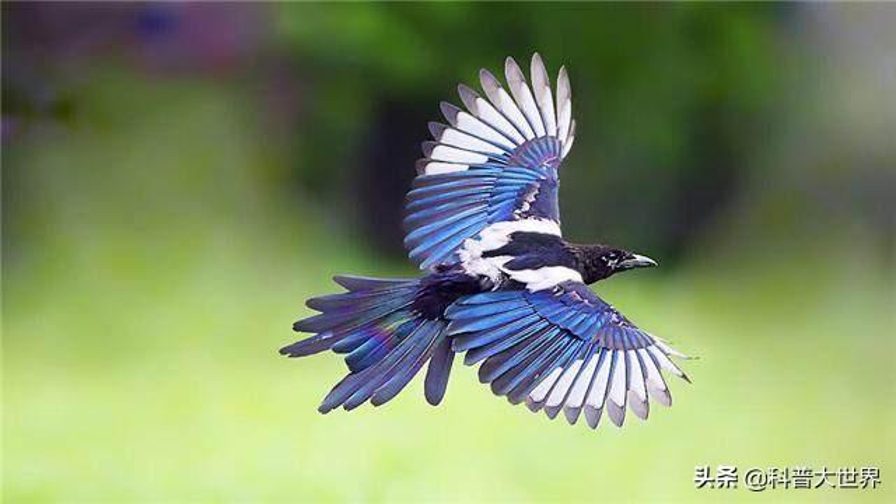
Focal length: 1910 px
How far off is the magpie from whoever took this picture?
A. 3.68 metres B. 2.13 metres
B

